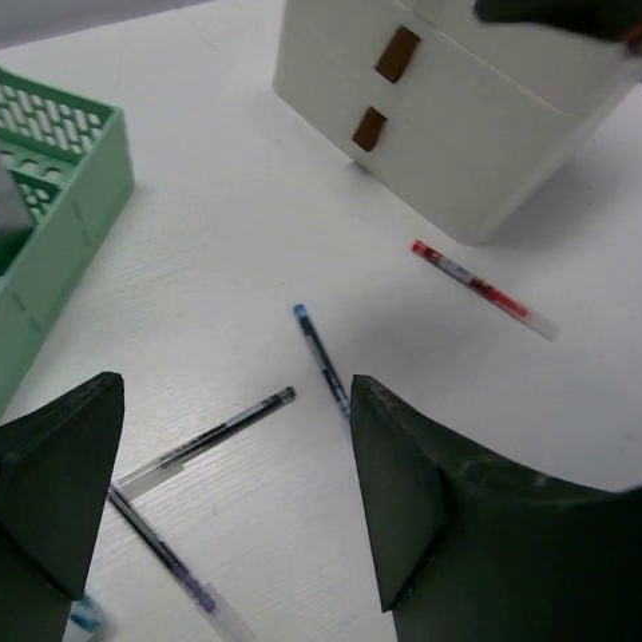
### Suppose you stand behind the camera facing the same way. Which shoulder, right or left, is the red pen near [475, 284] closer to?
Right.

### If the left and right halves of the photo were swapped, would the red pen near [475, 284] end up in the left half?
Yes.

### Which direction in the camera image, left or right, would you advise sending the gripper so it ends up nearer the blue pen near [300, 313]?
Right.

